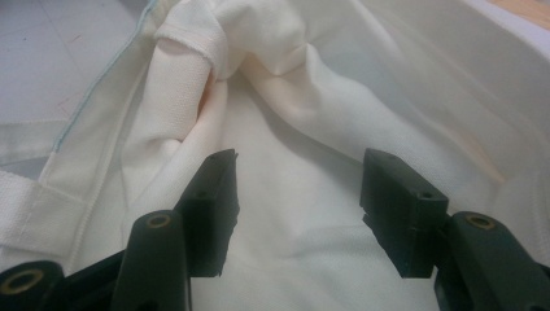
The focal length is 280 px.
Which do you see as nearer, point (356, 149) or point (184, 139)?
point (184, 139)

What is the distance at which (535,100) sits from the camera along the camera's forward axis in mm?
106

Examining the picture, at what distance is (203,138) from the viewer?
0.454 feet

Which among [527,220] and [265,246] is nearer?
[527,220]

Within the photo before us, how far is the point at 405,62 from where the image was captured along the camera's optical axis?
0.151 metres

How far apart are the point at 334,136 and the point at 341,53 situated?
0.176 ft

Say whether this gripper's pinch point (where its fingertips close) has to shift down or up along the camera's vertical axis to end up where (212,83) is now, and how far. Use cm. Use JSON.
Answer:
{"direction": "up", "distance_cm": 4.4}

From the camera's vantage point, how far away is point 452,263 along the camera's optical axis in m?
0.063

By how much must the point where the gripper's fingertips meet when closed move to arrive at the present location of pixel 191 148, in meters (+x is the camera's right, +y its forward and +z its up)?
(-0.048, 0.020, 0.010)

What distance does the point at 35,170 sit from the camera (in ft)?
0.590

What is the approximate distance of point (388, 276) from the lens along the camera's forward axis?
0.146 m

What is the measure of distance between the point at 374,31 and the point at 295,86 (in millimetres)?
55

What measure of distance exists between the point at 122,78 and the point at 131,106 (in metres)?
0.015

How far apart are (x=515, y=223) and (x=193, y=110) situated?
14.2cm

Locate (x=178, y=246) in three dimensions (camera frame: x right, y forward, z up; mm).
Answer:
(-20, 60, -19)

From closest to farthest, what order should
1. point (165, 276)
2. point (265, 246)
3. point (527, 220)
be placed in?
point (165, 276), point (527, 220), point (265, 246)

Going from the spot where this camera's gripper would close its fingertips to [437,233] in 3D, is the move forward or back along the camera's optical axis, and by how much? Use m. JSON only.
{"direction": "back", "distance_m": 0.042}

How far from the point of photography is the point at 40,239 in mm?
108

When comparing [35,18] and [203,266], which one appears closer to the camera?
[203,266]

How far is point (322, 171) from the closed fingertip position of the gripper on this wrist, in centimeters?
7.1

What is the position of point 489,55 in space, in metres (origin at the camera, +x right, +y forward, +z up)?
(0.091, 0.118, 0.042)

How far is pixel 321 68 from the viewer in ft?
0.569

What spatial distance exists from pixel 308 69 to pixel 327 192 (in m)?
0.076

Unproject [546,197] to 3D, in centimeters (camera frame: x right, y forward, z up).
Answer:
(10.1, 10.4, -1.6)

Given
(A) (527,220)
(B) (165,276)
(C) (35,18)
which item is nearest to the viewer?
(B) (165,276)

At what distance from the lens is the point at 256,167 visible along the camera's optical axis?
0.606 ft

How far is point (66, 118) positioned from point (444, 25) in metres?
0.246
